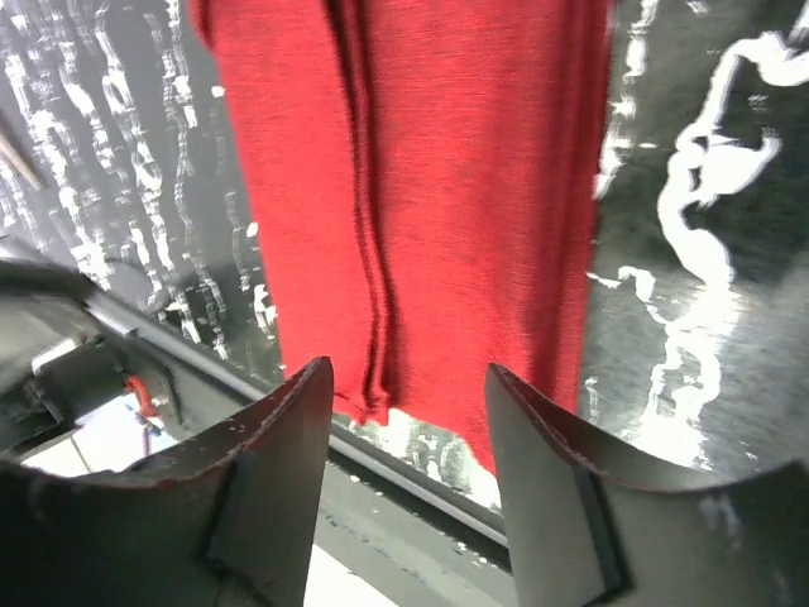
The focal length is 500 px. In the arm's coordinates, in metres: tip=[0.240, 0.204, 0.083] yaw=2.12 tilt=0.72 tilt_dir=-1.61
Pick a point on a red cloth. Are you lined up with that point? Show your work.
Red cloth: pixel (420, 138)
Where the gripper would land, going straight down: (499, 296)
Error right in the picture ≈ -0.039 m
Error up in the picture ≈ 0.055 m
Picture right, in the arm's axes = (cos(yaw), sin(yaw)) = (cos(2.12), sin(2.12)) = (-0.522, 0.853)
Picture up, in the arm's axes = (-sin(yaw), cos(yaw)) = (-0.853, -0.522)
Move = error right · picture right + error up · picture up = -0.039 · (-0.522, 0.853) + 0.055 · (-0.853, -0.522) = (-0.027, -0.062) m
Target = tip + move = (0.240, 0.204) + (-0.027, -0.062) = (0.213, 0.142) m
Length of the move = √((-0.027)² + (-0.062)²) = 0.068 m
Lined up (within 0.02 m)? 0.068 ≥ 0.02, so no
